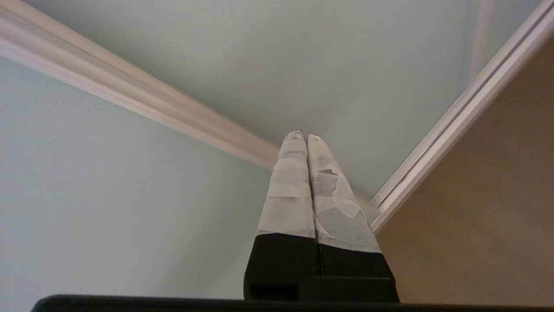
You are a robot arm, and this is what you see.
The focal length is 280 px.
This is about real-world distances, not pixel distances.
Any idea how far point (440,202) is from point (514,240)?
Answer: 0.188 metres
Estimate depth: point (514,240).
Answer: 0.715 metres
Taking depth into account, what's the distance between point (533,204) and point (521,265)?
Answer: 0.161 metres
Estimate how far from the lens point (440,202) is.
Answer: 0.818 metres
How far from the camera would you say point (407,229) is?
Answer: 0.834 metres
